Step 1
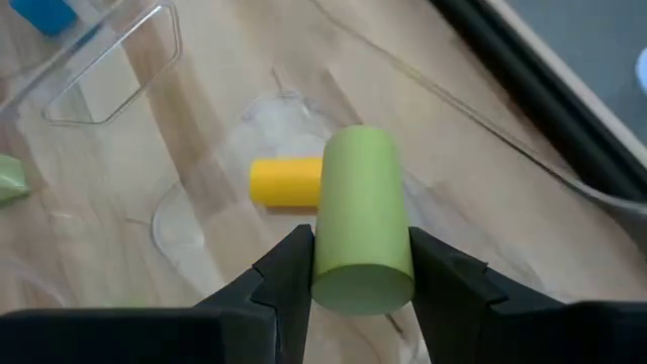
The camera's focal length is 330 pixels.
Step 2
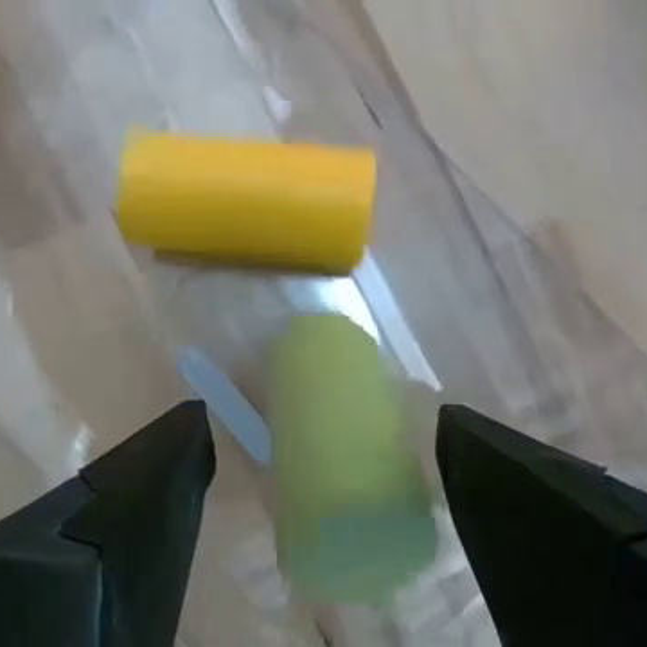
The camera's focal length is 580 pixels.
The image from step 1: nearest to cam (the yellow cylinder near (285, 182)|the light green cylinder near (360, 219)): light green cylinder
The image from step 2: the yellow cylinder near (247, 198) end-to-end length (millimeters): 63
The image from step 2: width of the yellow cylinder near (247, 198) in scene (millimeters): 33
